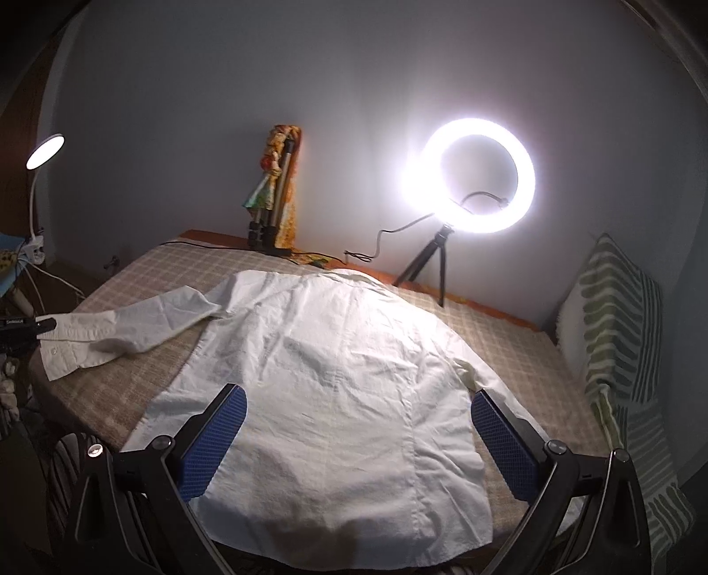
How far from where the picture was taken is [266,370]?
0.400 m

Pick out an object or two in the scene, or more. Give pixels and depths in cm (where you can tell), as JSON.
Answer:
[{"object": "whole white shirt", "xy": [336, 367], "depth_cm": 43.8}, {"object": "lit ring light", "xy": [478, 175]}, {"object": "desk lamp", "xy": [44, 151]}, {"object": "beige checked cloth", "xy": [509, 336], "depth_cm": 69.9}, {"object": "plain grey wall", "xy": [221, 89], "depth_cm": 53.7}, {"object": "green striped pillow", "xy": [620, 319]}]

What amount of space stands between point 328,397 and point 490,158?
62.2 centimetres

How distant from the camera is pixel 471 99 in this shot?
512mm

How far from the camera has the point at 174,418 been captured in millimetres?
280

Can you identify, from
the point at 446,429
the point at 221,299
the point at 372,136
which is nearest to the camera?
the point at 446,429

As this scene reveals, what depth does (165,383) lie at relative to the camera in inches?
12.43

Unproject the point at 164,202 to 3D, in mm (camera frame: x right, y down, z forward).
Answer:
(-673, -363, 741)

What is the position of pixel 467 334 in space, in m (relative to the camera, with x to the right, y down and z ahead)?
(0.279, 0.071, 0.649)

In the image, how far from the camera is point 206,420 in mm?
80

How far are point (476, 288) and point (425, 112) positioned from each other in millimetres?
542

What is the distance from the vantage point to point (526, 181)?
473 mm

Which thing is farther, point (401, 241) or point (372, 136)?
point (401, 241)

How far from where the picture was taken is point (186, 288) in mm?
458

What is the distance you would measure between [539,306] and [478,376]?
54.7 centimetres

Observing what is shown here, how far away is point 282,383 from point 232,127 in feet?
2.331

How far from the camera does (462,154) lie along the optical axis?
544mm

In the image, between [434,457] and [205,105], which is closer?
[434,457]
